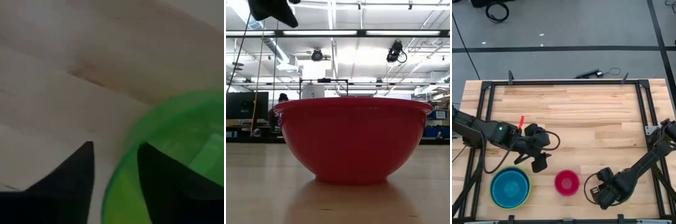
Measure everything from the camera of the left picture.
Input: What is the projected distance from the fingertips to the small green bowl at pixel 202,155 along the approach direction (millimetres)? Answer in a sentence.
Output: The axial distance from the jaws to the small green bowl at pixel 202,155 is 9 mm.
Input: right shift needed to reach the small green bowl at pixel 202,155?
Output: Yes.
